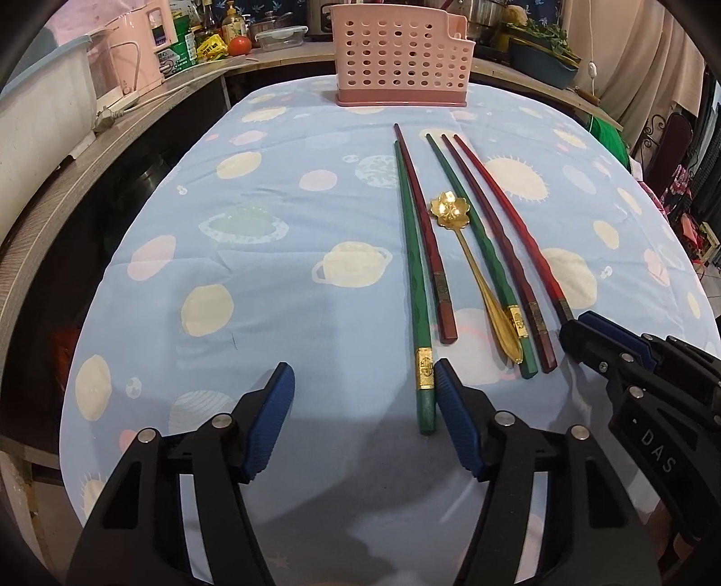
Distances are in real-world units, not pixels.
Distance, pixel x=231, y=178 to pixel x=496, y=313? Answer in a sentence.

Pixel x=231, y=178 and pixel x=496, y=313 are 232 mm apart.

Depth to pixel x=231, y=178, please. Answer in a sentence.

Along the camera's viewing axis, pixel x=231, y=178 is 212 mm out.

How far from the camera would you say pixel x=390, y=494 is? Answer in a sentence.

From where the picture was taken, pixel x=390, y=494 is about 94 mm away.

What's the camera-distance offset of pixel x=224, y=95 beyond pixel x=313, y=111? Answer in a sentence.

Depth-wise, pixel x=224, y=95 exceeds pixel x=313, y=111 by 174 mm.

